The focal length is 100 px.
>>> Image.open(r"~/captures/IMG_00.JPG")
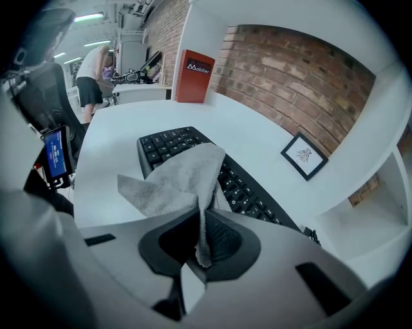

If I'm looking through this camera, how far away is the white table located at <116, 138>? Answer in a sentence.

Along the camera's viewing axis, the white table located at <116, 138> is 17.8cm out.

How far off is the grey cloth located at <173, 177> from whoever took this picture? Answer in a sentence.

The depth at the grey cloth located at <173, 177> is 13.2cm.

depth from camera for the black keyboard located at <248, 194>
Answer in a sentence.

The photo places the black keyboard located at <248, 194> at a depth of 14.1cm.

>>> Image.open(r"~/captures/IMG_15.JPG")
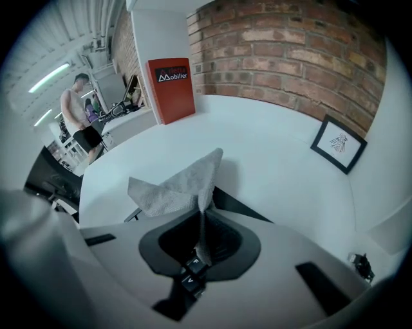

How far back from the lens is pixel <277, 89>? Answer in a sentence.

From the lens, pixel <277, 89> is about 25.6cm away.

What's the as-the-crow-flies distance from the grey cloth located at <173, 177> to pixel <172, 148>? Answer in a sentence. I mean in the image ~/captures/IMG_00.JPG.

distance from the grey cloth located at <173, 177> to pixel <172, 148> is roughly 6.3cm

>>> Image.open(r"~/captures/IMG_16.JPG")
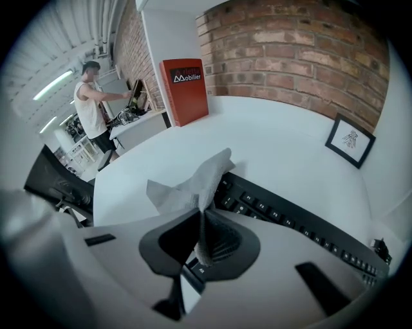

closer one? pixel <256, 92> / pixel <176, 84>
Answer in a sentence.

Depth-wise, of pixel <256, 92> and pixel <176, 84>, the nearer is pixel <176, 84>.

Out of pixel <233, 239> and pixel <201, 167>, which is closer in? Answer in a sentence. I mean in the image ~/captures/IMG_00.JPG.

When pixel <233, 239> and pixel <201, 167> are compared by distance to the camera, the closer is pixel <233, 239>.

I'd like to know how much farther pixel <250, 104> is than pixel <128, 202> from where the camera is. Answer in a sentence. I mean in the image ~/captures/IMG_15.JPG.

Measured from the camera, pixel <250, 104> sits behind pixel <128, 202> by 15.7cm.

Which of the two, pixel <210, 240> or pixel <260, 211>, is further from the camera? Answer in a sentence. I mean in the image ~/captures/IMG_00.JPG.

From the camera's viewpoint, the farther of pixel <210, 240> and pixel <260, 211> is pixel <260, 211>.

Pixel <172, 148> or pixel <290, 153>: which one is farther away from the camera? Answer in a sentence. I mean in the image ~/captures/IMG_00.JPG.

Measured from the camera, the farther of pixel <172, 148> and pixel <290, 153> is pixel <290, 153>.

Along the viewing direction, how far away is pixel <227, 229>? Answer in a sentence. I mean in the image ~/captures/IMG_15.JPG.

Pixel <227, 229> has a depth from the camera of 6.8cm.

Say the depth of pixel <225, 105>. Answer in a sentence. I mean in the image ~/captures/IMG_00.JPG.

Along the camera's viewing axis, pixel <225, 105> is 48.4cm out.

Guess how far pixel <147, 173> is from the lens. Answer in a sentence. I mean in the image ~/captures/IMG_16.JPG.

The photo places pixel <147, 173> at a depth of 20.7cm.

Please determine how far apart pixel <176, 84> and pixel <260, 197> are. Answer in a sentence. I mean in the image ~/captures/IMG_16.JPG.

The straight-line distance between pixel <176, 84> and pixel <260, 197> is 40.5cm.

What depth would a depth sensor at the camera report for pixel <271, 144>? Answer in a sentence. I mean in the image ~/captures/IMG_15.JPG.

Pixel <271, 144> appears at a camera distance of 23.0cm.

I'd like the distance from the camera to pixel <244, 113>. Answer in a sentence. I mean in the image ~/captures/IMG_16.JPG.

From where the picture was taken, pixel <244, 113> is about 36.8cm away.

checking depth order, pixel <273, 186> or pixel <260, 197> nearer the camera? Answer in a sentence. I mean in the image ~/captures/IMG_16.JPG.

Measured from the camera, the closer of pixel <273, 186> and pixel <260, 197> is pixel <260, 197>.

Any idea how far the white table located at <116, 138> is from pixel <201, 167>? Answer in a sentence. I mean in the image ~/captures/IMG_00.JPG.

From the white table located at <116, 138> to pixel <201, 167> it is 21.4cm.

